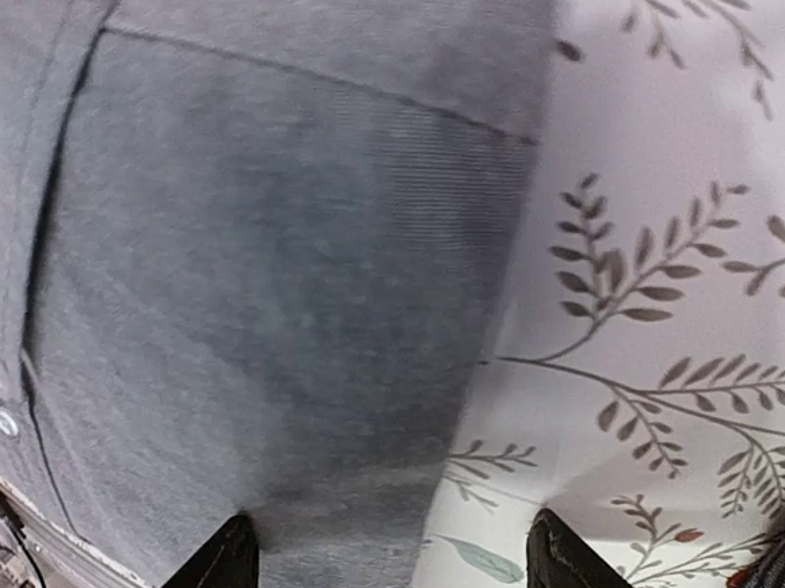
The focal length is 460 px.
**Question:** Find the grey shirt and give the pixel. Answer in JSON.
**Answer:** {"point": [262, 277]}

